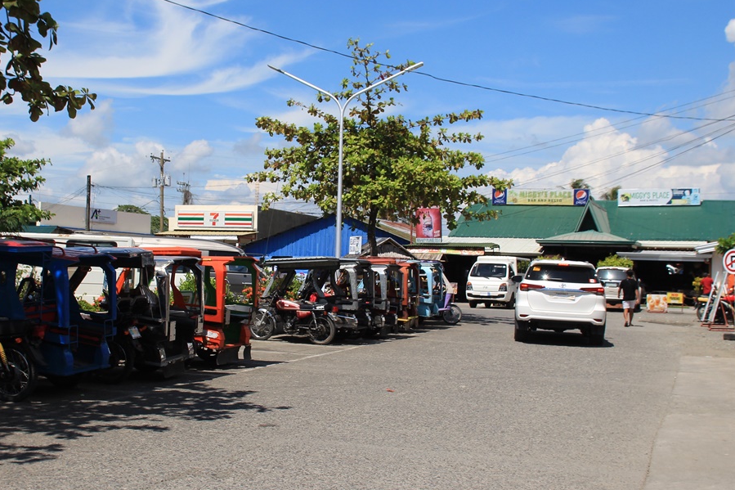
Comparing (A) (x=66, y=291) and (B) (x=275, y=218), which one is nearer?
(A) (x=66, y=291)

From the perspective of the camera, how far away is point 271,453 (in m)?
7.40

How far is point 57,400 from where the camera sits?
32.3ft

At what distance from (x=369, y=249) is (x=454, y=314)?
3.55 meters

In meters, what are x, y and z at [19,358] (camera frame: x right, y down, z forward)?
(-4.14, 1.35, 9.54)

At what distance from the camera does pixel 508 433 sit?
8.83m

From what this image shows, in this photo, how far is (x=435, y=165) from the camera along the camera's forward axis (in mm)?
23864

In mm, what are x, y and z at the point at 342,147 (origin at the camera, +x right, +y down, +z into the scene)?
(-761, -2984, 25138)

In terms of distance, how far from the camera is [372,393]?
36.9 feet

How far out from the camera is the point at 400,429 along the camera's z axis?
346 inches

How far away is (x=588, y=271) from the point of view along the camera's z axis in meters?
19.2

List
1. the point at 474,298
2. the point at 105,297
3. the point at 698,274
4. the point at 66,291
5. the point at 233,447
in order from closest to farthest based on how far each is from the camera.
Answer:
the point at 233,447, the point at 66,291, the point at 105,297, the point at 474,298, the point at 698,274

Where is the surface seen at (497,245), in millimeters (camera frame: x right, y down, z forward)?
(7241, 45, 46390)

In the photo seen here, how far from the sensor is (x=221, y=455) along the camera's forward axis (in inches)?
286

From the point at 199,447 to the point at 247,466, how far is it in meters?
0.84

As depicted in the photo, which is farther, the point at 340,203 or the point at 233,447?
the point at 340,203

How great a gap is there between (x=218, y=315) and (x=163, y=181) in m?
50.5

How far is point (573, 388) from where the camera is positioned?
1234 cm

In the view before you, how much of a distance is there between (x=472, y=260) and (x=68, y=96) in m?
38.9

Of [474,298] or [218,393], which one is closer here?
[218,393]

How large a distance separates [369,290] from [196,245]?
21.8 ft

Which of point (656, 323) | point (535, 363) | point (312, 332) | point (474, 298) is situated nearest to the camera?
point (535, 363)

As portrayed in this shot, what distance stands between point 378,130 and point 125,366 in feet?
52.5
